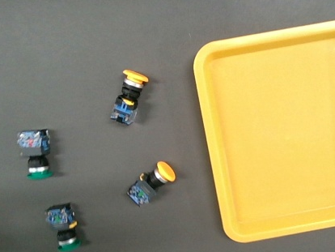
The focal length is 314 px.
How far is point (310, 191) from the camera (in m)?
0.56
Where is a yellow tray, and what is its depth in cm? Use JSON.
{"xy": [289, 126], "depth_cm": 52.1}
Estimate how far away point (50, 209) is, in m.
0.53
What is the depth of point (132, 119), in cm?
50.3
